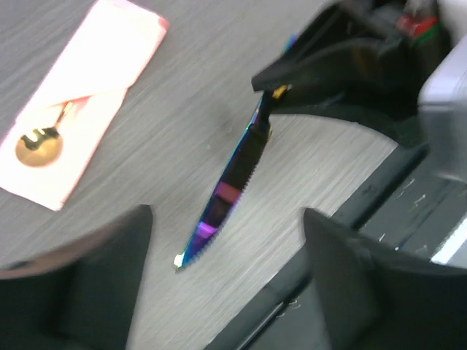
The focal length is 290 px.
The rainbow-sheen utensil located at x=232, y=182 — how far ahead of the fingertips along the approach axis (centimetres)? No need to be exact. Roughly 3 cm.
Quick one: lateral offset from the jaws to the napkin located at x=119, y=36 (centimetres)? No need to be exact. 12 cm to the left.
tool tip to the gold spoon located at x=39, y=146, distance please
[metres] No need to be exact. Roughly 0.25 m.
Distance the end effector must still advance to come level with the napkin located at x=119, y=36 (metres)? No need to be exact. Roughly 0.24 m.
